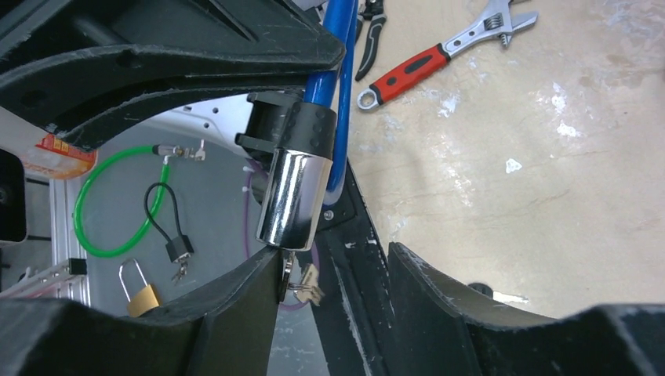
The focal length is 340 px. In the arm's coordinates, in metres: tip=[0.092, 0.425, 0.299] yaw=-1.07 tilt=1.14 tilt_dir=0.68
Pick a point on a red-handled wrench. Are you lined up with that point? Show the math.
Red-handled wrench: pixel (495, 25)
Where the gripper would land if lowered vertically: (421, 279)
Offset right in the image ≈ 0.116 m
Offset up in the image ≈ 0.308 m
Image right, in the arm's axes = (cos(yaw), sin(yaw)) = (cos(-1.07), sin(-1.07)) = (0.480, -0.877)
Image up, in the arm's axes = (-sin(yaw), cos(yaw)) = (0.877, 0.480)
Move = offset right · image right + offset up · image up = 0.116 · (0.480, -0.877) + 0.308 · (0.877, 0.480) = (0.326, 0.046) m
Target = tip + move = (0.092, 0.425) + (0.326, 0.046) = (0.418, 0.471) m
Distance to move = √(0.326² + 0.046²) = 0.329 m
Lined up (within 0.02 m)? 0.329 ≥ 0.02, so no
